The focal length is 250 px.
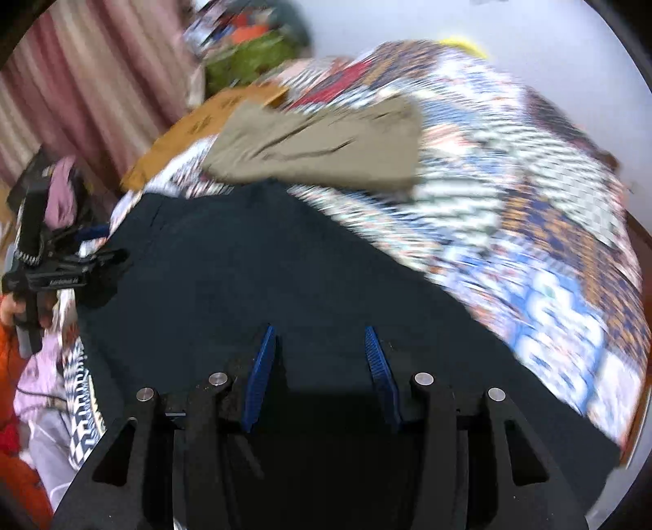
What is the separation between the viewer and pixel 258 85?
29.73 inches

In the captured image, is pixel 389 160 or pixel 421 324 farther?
pixel 389 160

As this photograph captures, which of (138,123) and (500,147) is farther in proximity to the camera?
(138,123)

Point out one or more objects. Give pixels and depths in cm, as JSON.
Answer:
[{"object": "patterned bedspread", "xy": [530, 245], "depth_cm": 17.5}]

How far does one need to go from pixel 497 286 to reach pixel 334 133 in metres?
0.231

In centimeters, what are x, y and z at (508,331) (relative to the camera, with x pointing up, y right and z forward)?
(-4.6, 14.6, 15.0)

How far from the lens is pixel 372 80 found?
382 mm

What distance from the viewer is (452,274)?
0.566ft

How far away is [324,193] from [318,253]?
89 mm

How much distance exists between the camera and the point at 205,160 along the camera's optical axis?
0.339 meters

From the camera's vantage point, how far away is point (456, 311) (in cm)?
13.6

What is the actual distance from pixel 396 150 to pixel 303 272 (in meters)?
0.148

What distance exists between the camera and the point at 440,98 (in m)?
0.331

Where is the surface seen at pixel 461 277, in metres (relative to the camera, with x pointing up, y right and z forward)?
(-0.004, 0.109, 0.171)

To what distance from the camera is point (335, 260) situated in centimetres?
16.0

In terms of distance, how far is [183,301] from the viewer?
0.549 ft

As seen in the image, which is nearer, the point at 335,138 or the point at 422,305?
the point at 422,305

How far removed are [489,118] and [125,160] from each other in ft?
5.520
